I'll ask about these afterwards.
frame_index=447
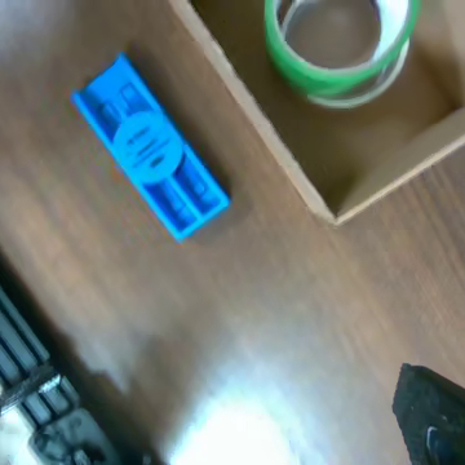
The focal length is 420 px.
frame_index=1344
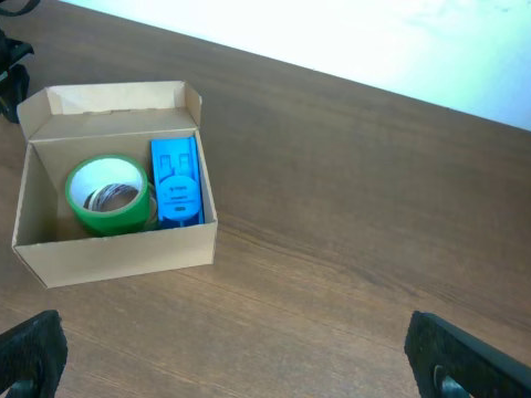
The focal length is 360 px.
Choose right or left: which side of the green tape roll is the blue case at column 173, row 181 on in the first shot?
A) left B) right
A
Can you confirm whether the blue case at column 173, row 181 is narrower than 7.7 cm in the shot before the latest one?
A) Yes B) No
A
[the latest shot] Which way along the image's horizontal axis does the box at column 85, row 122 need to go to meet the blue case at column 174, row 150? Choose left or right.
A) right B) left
A
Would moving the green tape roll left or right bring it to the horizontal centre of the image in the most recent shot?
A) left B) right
B
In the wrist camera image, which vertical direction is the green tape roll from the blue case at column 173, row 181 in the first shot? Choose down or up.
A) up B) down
A
